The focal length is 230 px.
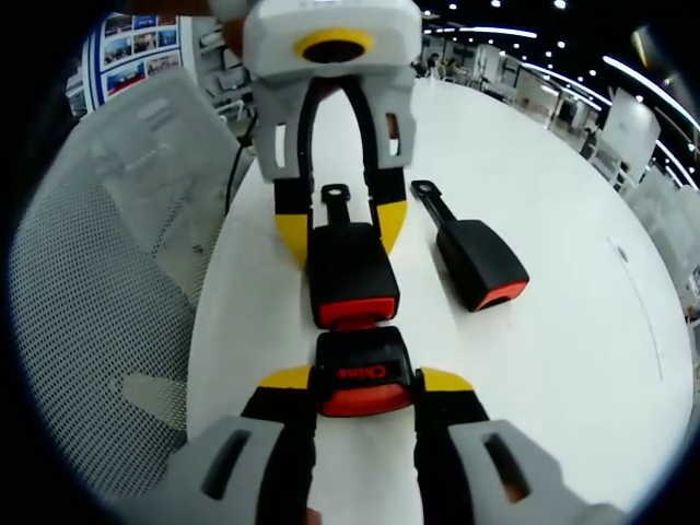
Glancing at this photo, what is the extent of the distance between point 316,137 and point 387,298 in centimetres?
31.1

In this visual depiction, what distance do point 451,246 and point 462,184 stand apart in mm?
140

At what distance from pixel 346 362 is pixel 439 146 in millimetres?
352

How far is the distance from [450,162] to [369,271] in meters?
0.250

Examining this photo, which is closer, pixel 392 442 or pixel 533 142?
pixel 392 442

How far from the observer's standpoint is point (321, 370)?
0.106 m

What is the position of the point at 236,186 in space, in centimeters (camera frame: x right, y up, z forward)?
(-15.1, 10.2, 24.9)

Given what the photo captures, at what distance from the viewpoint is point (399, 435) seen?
10.4 centimetres

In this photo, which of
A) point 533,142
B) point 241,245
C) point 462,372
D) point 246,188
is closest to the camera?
point 462,372

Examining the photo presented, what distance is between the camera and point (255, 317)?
146mm

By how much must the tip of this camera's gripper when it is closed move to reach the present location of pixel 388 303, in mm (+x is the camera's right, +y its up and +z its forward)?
(13, 42, 1)

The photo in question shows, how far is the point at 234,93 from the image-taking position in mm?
1581

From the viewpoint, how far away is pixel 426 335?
142mm

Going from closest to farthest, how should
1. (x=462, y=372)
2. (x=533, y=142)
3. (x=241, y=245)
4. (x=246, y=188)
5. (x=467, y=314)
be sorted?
(x=462, y=372) → (x=467, y=314) → (x=241, y=245) → (x=246, y=188) → (x=533, y=142)

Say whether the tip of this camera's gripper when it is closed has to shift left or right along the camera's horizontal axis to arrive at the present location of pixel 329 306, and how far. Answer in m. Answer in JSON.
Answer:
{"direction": "left", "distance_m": 0.019}

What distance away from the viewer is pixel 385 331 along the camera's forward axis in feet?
0.397

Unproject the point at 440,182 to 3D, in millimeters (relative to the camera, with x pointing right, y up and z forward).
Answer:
(98, 102, 250)

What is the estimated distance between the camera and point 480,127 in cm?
43.6

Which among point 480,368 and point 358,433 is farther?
point 480,368

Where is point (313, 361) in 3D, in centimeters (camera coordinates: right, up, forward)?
(-2.7, -5.7, 13.1)

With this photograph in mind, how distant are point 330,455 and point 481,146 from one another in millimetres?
487

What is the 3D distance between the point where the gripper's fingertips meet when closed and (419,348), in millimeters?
38

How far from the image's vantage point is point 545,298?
158 millimetres

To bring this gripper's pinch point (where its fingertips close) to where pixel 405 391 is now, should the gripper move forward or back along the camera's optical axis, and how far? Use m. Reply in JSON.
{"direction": "back", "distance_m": 0.025}

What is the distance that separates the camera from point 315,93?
0.349 ft

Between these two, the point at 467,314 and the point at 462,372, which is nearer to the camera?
the point at 462,372

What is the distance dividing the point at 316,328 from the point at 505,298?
0.138 m
